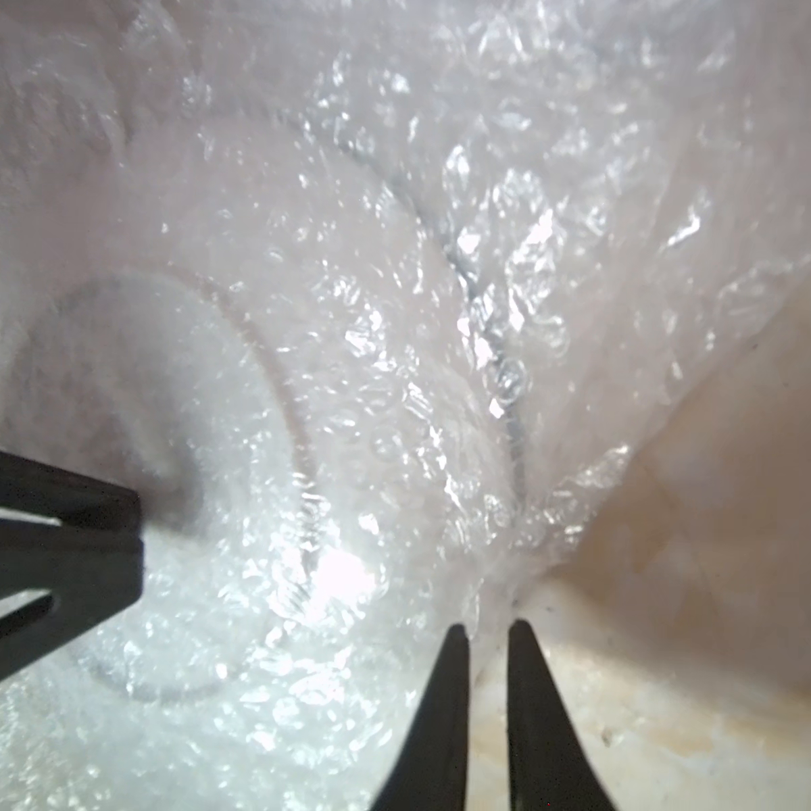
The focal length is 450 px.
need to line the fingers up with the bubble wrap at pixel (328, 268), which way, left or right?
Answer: left
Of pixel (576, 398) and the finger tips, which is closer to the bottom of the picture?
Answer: the finger tips
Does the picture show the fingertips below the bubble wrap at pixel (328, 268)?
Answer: yes
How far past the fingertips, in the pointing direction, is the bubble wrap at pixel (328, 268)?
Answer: approximately 2.1 in
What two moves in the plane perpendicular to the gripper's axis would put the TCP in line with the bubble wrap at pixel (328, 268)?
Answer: 1.5 in to the left / 2.5 in up
